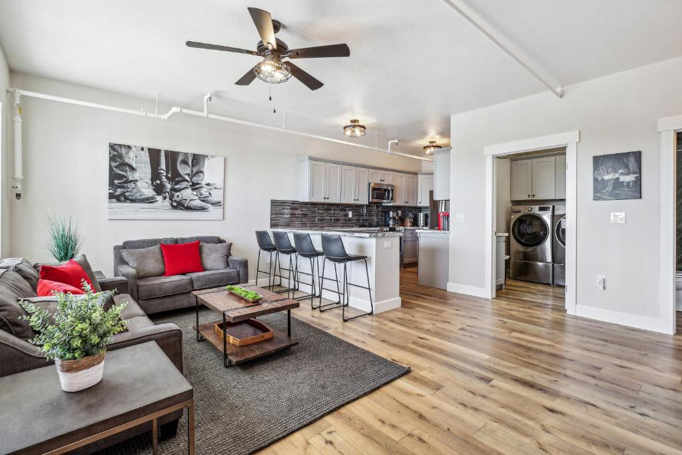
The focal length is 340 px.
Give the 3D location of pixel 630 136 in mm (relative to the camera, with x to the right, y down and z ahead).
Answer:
(3121, -984, 3646)

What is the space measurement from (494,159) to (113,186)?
5176 mm

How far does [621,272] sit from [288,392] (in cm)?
381

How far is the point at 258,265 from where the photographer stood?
574 centimetres

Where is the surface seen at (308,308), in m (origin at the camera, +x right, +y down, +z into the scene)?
(-0.42, 1.03, 4.32)

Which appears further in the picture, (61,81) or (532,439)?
(61,81)

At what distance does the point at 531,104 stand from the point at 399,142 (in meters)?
3.11

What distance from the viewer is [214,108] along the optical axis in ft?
16.9

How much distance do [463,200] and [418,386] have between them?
136 inches

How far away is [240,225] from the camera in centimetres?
557

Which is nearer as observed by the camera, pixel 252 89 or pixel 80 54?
pixel 80 54

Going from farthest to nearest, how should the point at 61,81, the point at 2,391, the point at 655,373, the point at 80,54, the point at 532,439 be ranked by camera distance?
the point at 61,81 > the point at 80,54 > the point at 655,373 > the point at 532,439 > the point at 2,391

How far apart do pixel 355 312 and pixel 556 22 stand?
342 cm

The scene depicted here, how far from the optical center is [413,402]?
7.04 feet

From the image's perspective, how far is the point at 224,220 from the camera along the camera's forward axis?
17.7 ft

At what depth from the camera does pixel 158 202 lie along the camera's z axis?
476cm

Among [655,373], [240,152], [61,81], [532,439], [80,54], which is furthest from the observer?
[240,152]

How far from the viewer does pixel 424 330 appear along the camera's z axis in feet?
11.4

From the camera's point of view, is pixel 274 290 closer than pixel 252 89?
No

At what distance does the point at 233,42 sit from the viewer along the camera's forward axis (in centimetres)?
314

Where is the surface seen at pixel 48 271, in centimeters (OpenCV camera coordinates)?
(-212, 32, 246)

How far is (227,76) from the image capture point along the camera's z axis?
393cm

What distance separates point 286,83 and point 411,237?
502cm
